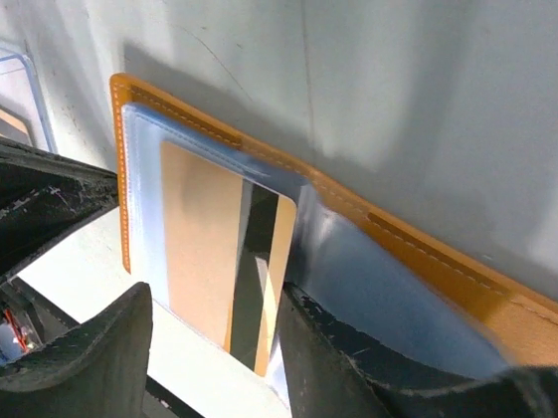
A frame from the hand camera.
1. Camera-to-card holder @ (545, 333) range? (Unit: cm)
approximately 9.6 centimetres
2. Does the card holder @ (545, 333) appear on the left or right relative to the tool tip?
right
